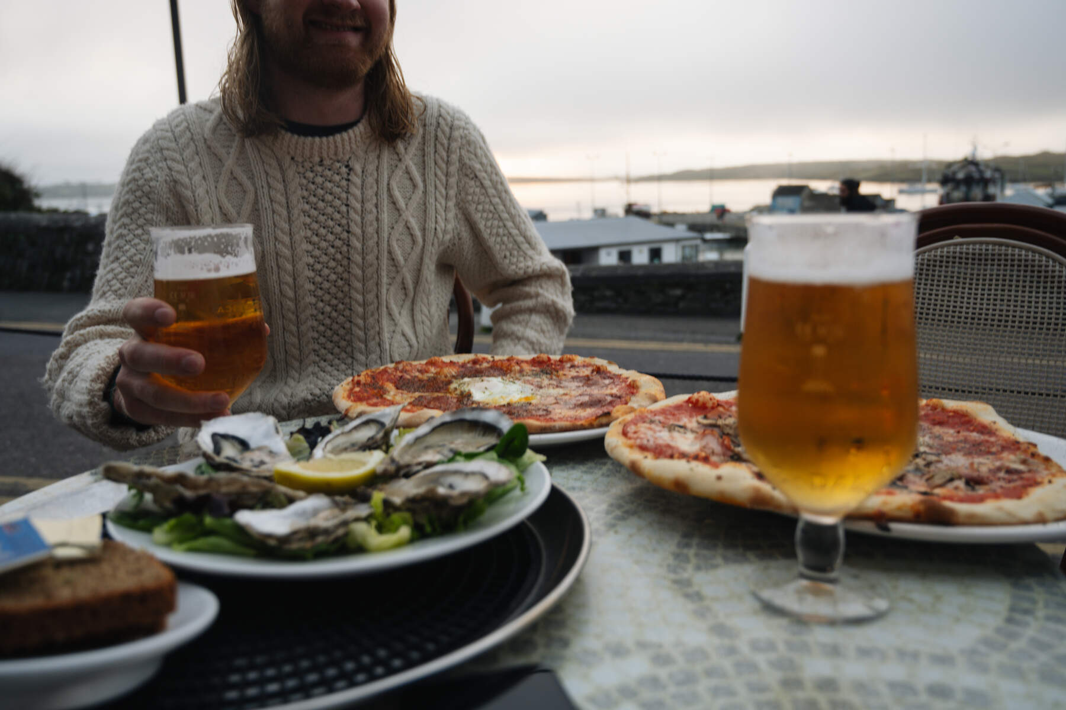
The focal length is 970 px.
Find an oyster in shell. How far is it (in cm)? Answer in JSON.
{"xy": [201, 489], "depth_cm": 51.5}
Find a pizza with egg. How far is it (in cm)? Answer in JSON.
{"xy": [502, 389], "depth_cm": 91.3}
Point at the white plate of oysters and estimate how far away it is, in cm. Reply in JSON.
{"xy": [331, 510], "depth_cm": 52.2}
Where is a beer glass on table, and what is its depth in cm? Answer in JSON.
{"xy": [829, 386], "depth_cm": 47.7}
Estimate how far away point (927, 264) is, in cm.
96.8
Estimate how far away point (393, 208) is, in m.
1.180
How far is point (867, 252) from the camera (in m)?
0.475
